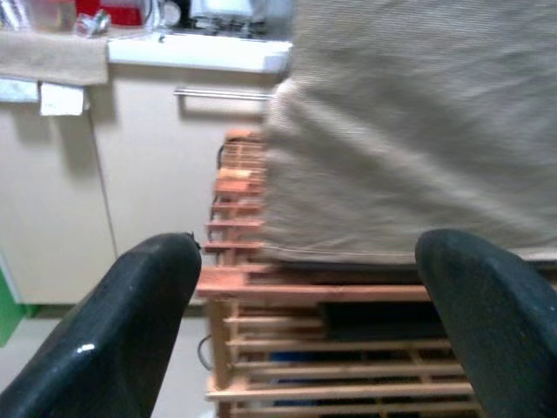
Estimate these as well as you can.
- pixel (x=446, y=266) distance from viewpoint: 8.7 centimetres
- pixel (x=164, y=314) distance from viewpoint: 7.6 centimetres
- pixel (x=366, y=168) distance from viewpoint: 29.0 centimetres
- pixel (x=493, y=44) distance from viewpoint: 24.3 centimetres
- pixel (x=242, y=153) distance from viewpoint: 65.0 centimetres
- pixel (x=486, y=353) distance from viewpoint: 7.2 centimetres
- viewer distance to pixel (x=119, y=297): 6.4 centimetres
